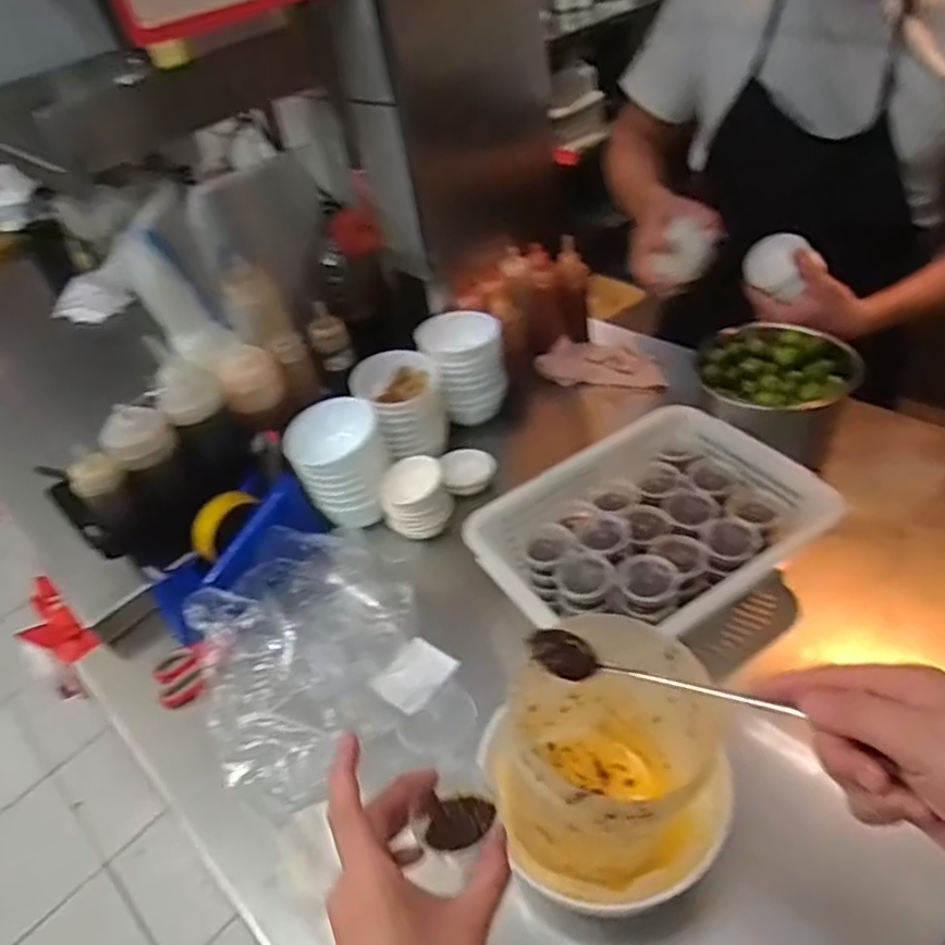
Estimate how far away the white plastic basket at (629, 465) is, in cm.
72.6
